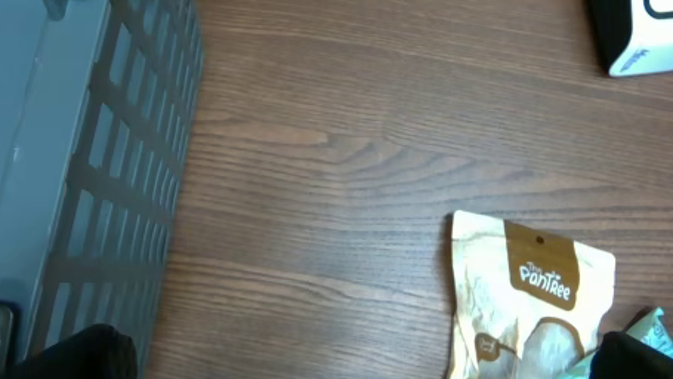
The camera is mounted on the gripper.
Can you tell how far the spot at pixel <401, 197> is from the camera in millimetres? Answer in a sentence.
That's 412 millimetres.
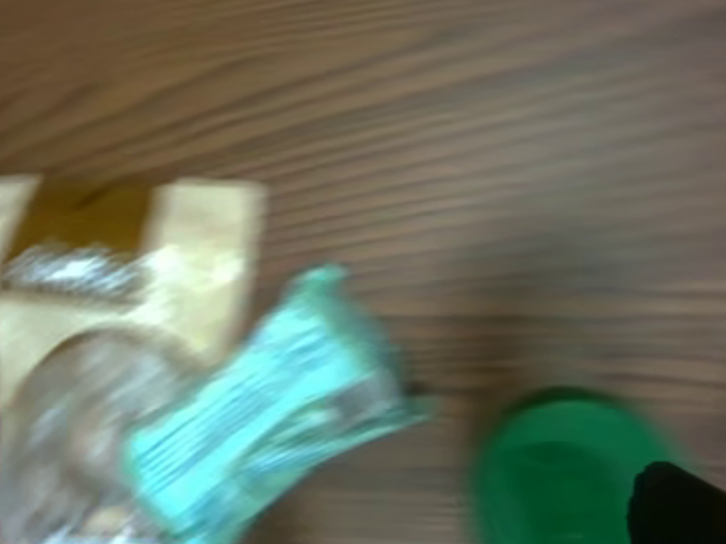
Can you tell how far the spot at pixel <234, 277> is from the camera in millimetres? Answer in a sentence.
That's 297 millimetres.
